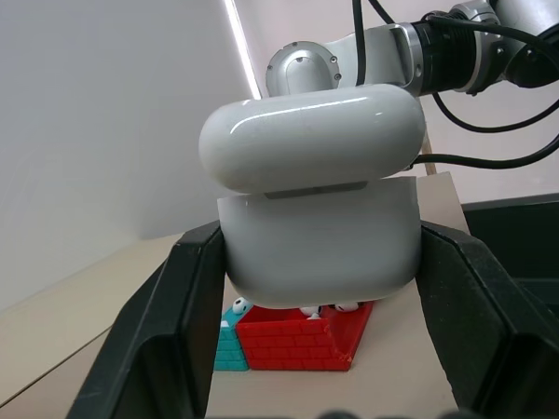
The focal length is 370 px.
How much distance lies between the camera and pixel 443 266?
0.078 meters

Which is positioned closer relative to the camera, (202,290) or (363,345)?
(202,290)

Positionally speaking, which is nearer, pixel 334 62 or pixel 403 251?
pixel 403 251

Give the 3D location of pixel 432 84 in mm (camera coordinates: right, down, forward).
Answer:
(124, -102, 296)

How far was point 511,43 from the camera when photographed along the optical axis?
10.70 inches

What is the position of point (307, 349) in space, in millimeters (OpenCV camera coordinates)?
(18, 87, 226)

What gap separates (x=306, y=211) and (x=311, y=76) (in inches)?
8.13

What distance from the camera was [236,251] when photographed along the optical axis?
8.9 centimetres

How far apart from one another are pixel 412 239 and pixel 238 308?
10.31 inches

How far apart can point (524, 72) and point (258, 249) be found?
29.3 centimetres

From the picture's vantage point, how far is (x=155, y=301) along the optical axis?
6.5 cm

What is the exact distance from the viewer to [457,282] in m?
0.071

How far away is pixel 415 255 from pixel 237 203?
4.4 cm

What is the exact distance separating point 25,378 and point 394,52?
44.5 centimetres

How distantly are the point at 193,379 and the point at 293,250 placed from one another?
0.036 meters

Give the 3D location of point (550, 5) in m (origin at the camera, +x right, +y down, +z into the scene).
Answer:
(0.189, -0.143, 0.254)

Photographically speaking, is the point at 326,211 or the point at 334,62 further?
the point at 334,62

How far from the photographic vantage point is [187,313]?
0.063 meters

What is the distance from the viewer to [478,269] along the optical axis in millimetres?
67

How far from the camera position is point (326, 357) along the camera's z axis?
0.221m

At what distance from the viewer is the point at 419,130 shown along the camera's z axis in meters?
0.076
